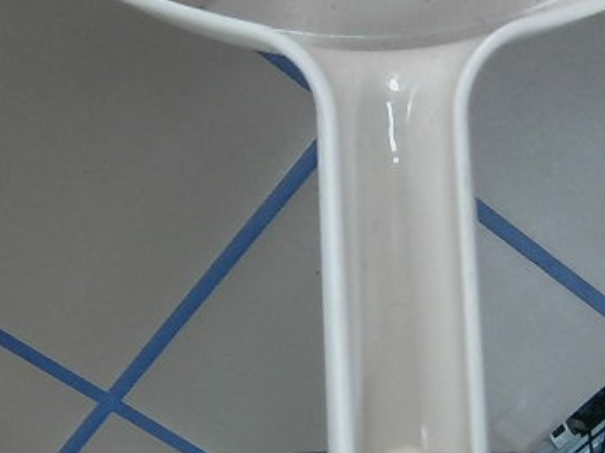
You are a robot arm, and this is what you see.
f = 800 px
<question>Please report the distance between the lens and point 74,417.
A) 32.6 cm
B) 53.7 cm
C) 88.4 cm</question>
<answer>B</answer>
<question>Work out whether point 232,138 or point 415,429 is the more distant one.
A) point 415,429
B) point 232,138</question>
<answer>B</answer>
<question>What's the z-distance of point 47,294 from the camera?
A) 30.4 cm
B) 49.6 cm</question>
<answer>B</answer>
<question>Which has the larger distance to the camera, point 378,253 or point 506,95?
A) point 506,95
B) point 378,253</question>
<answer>A</answer>
